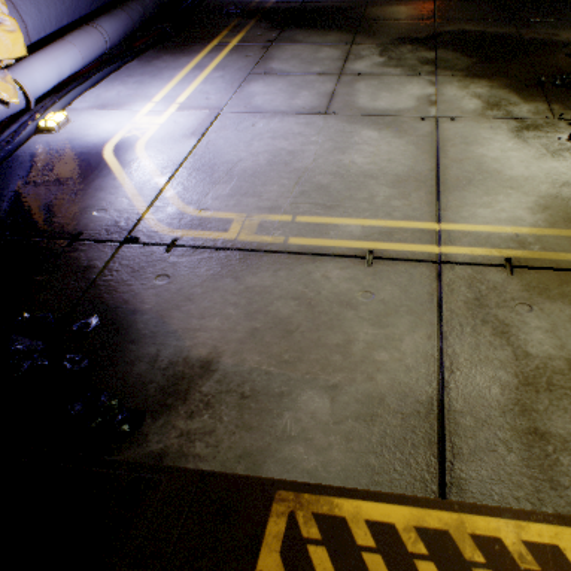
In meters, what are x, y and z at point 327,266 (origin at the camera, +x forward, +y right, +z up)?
(2.11, 0.19, 0.09)

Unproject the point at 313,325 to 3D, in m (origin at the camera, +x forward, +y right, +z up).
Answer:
(1.86, 0.12, -0.16)

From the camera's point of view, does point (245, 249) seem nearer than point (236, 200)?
Yes

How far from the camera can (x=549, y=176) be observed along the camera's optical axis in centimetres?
245

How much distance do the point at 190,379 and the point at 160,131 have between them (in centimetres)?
212

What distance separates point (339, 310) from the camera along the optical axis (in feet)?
6.25

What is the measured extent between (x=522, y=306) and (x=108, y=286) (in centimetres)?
175

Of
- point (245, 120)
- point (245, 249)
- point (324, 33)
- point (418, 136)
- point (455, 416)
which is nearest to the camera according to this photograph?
point (455, 416)

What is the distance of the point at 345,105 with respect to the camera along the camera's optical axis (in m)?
3.36

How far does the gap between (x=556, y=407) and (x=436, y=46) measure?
3.65 m

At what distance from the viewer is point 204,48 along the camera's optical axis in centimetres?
455

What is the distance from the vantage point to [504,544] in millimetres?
1184

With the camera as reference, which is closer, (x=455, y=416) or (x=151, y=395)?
(x=455, y=416)

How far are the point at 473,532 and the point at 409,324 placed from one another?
78 cm

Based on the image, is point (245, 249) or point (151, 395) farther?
point (245, 249)

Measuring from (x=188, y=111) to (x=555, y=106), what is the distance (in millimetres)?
2544

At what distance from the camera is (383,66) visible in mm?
3851

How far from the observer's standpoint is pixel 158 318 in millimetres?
1997

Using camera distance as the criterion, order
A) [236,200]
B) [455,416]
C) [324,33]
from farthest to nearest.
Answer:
[324,33]
[236,200]
[455,416]

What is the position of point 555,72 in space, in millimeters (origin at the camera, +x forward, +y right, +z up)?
(3469, 2073, 1637)

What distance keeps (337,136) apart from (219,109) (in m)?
0.97

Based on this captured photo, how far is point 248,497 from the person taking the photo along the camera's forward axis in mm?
1380

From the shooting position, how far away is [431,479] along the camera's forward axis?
1.36 m
